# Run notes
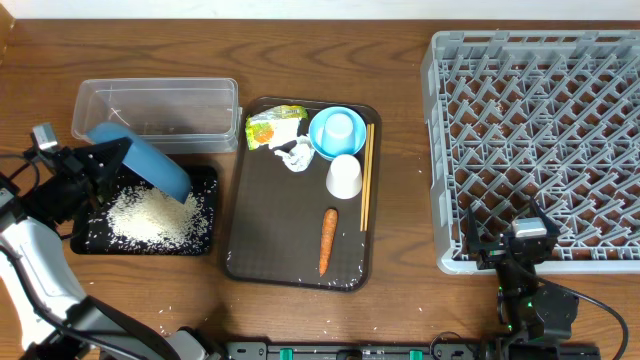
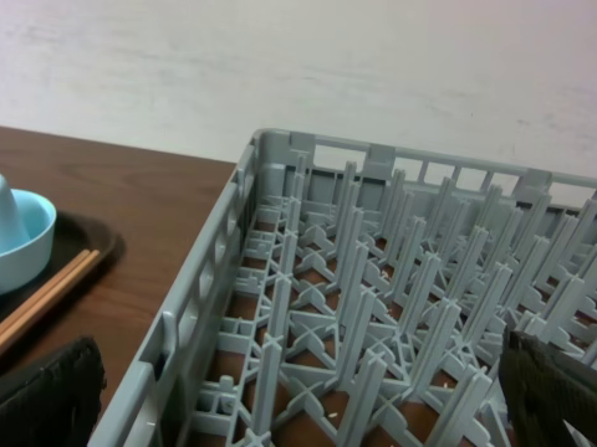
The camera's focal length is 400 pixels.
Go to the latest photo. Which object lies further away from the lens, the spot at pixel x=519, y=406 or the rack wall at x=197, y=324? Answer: The rack wall at x=197, y=324
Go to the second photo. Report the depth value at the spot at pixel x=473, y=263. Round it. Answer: 36 centimetres
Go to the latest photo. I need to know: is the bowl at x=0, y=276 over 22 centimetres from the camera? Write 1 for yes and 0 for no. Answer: 1
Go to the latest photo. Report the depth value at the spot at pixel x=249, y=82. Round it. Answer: 56 centimetres
